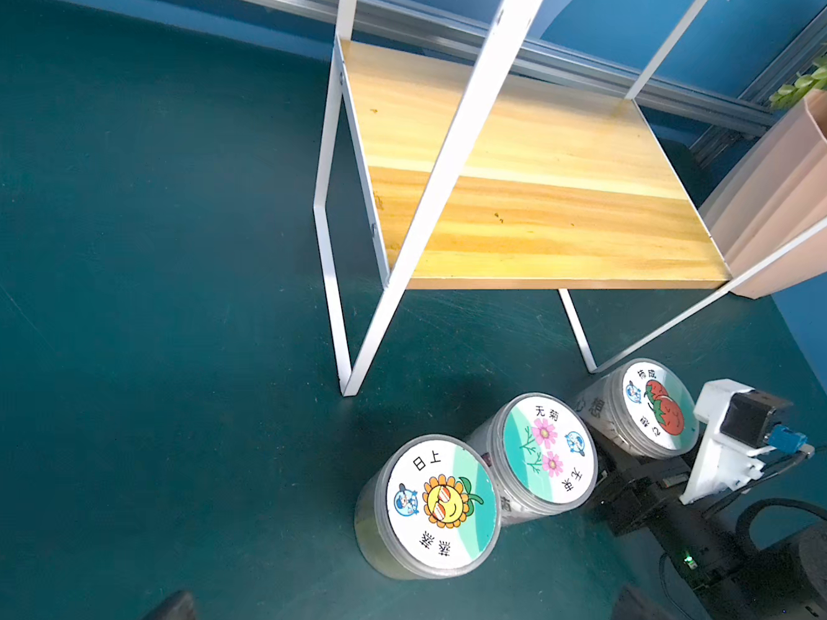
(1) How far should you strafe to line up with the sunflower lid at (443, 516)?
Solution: Right by 23 mm
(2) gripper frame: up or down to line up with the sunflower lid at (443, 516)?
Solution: Down
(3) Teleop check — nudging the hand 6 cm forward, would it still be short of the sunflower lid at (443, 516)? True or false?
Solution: True
